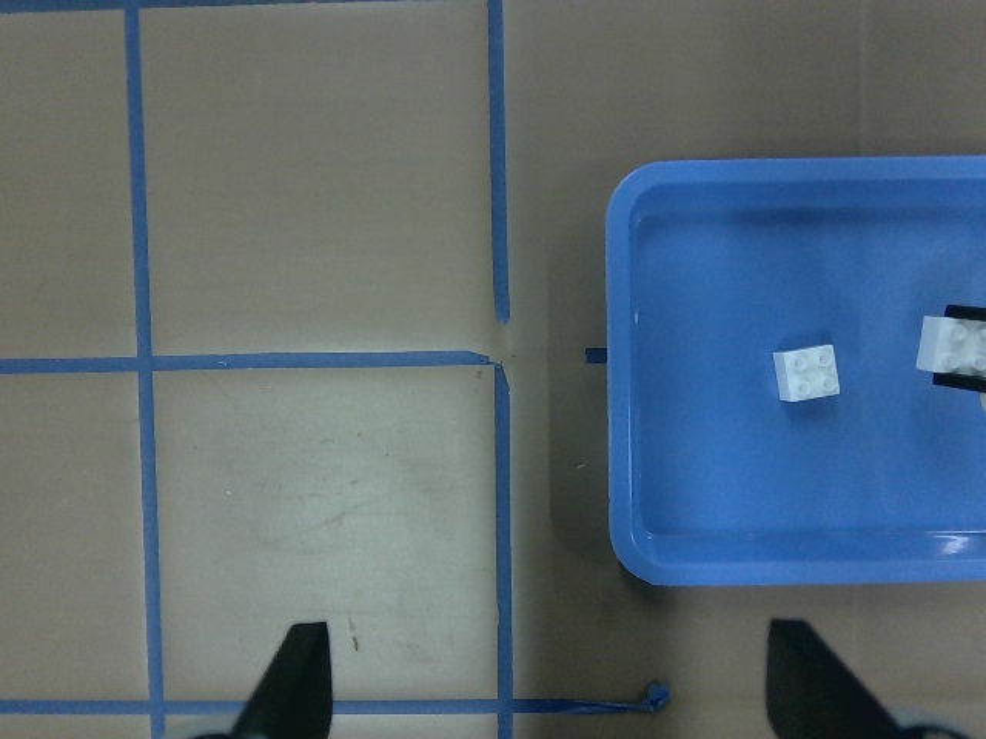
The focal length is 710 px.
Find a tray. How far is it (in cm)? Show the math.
Location: (747, 260)
Endpoints: (796, 160), (796, 582)
Span in the image = 582 - 160 = 422 px
Physical span: about 26.3 cm
Depth = focal length * physical span / span in the image = 710 * 26.3 / 422 = 44.2 cm
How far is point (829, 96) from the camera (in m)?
0.47
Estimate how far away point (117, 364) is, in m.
0.49
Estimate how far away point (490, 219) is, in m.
0.48
